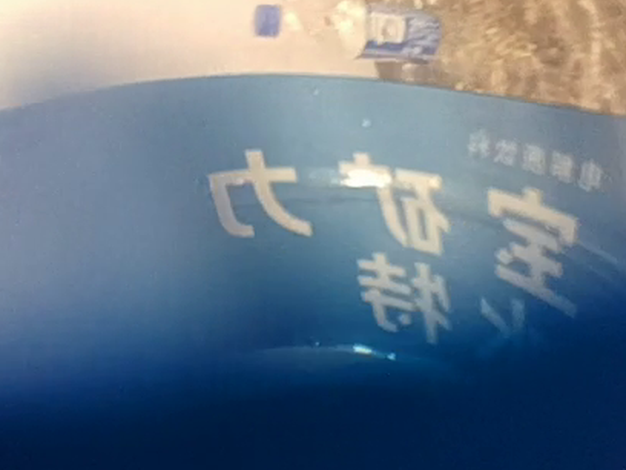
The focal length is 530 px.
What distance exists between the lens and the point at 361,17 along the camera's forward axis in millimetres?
434

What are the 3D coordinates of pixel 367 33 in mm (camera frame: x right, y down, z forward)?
(47, -178, 440)

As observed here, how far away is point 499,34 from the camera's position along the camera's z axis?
0.471 meters

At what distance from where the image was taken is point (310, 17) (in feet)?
1.401

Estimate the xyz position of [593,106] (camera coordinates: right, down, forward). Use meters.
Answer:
(0.223, -0.104, 0.372)

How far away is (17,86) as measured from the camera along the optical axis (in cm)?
59.6

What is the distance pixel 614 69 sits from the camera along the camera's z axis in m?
0.347

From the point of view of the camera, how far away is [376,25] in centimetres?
43.8

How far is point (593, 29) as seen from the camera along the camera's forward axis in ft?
1.185

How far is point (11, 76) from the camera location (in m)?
0.596

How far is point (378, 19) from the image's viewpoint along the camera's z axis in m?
0.438
